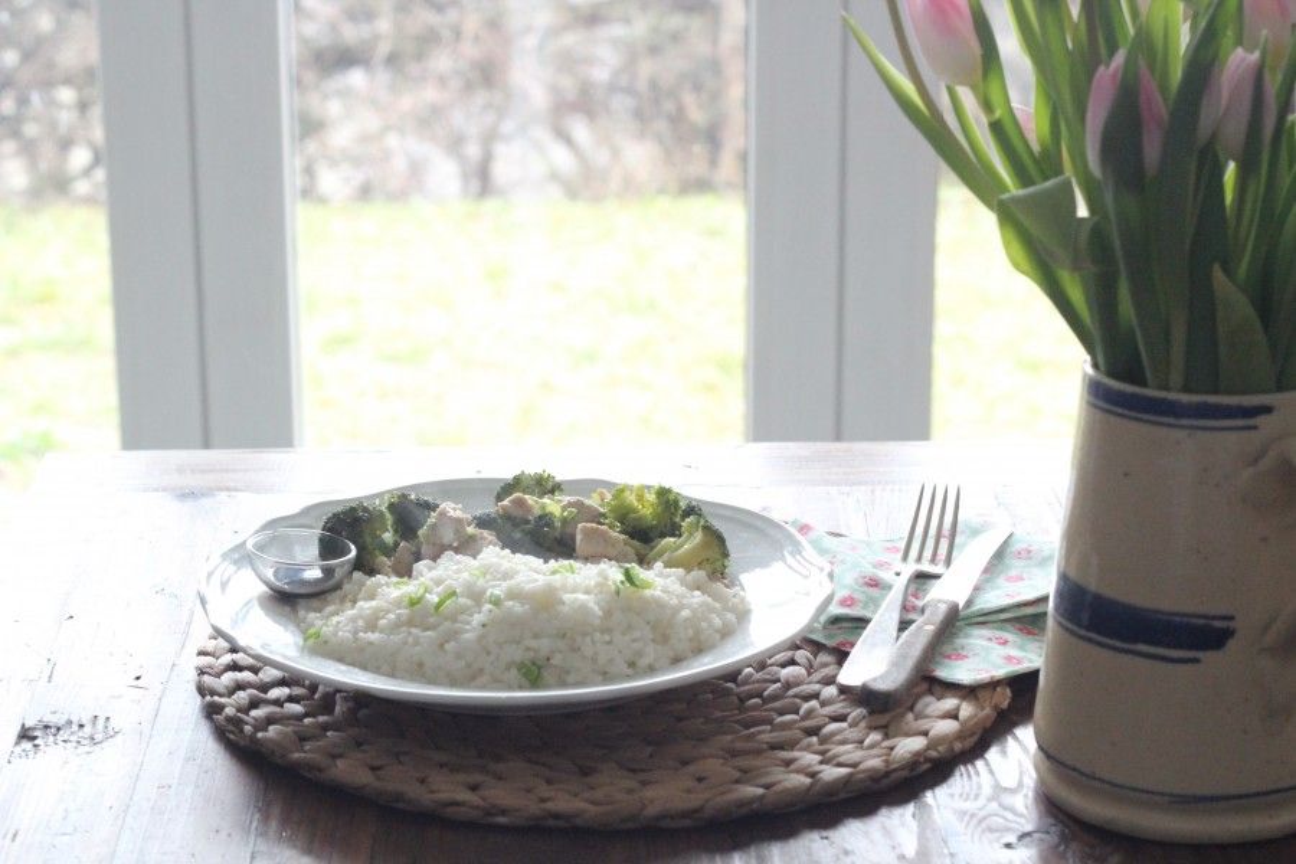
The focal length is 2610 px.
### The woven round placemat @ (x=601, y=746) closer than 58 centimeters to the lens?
No.

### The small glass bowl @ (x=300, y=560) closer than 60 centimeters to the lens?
No.

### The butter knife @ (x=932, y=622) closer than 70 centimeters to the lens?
No.

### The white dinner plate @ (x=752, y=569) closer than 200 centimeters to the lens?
Yes.

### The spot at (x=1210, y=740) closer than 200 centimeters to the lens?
Yes.

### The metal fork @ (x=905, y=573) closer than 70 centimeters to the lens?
No.

